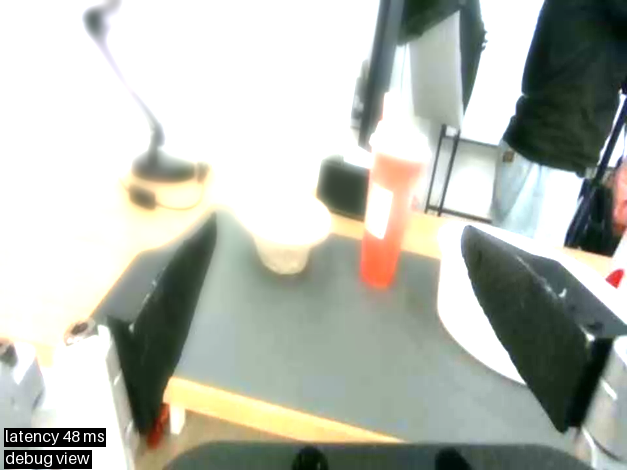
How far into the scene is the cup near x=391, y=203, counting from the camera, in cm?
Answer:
47.5 cm from the camera.
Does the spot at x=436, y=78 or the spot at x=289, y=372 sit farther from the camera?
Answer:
The spot at x=436, y=78 is the more distant one.
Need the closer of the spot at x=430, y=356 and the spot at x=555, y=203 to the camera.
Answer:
The spot at x=430, y=356, it seems.
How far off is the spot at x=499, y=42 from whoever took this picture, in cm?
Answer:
It's about 253.9 cm away.
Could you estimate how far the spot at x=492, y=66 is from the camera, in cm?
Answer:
Somewhere near 258.9 cm.
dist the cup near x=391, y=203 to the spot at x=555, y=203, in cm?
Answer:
About 101.1 cm.
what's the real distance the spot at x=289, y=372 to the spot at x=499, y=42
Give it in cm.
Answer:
Estimated: 298.6 cm.
